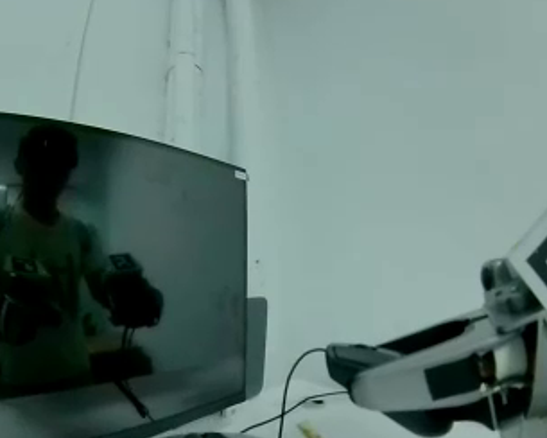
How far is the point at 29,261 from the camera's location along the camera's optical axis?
17.7 centimetres

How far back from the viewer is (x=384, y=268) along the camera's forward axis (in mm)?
685

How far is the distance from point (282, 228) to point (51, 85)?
70.4 cm

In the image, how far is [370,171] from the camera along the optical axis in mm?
752

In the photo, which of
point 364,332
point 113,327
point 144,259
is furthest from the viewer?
point 364,332

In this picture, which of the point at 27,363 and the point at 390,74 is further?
the point at 390,74

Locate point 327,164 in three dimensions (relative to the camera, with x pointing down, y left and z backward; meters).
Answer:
(-0.159, -0.156, -0.826)

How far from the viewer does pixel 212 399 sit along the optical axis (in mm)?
312

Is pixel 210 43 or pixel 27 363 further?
pixel 210 43

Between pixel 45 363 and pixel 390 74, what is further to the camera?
pixel 390 74

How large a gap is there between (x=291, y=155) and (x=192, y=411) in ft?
2.56

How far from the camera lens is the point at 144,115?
1.871 feet

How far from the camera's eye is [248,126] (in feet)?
2.42

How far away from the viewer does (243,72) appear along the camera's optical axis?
2.538 ft

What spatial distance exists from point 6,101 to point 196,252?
449 millimetres

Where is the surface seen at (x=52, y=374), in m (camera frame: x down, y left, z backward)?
(0.138, 0.202, -0.167)

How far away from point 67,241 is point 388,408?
0.970ft

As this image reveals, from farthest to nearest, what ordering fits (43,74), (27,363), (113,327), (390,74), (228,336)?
(390,74) → (43,74) → (228,336) → (113,327) → (27,363)

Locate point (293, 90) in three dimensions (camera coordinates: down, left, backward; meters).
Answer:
(-0.430, -0.077, -0.935)

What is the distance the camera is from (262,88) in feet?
2.95

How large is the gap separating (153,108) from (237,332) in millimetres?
533

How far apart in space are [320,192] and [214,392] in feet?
2.07

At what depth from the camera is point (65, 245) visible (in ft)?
0.68
